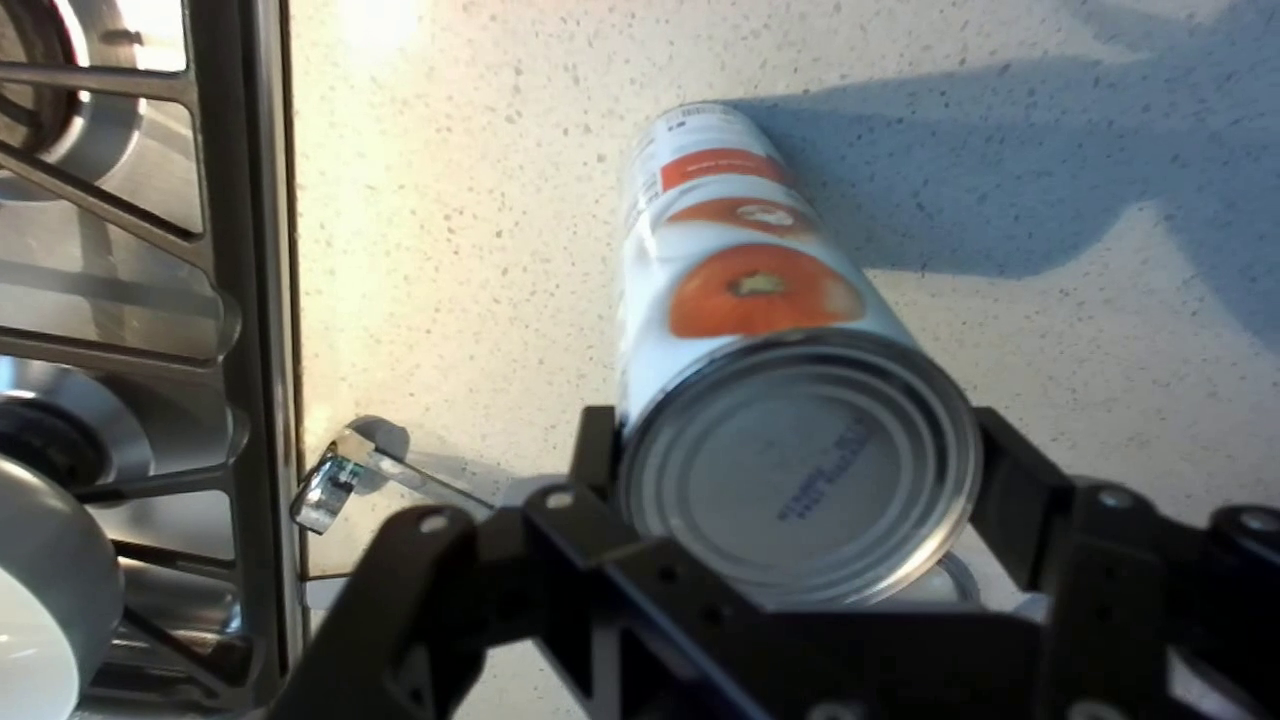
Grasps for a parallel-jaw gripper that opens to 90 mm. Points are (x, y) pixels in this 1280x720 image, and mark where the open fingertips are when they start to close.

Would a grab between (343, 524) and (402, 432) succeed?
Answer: No

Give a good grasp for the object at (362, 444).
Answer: [[299, 446], [378, 482]]

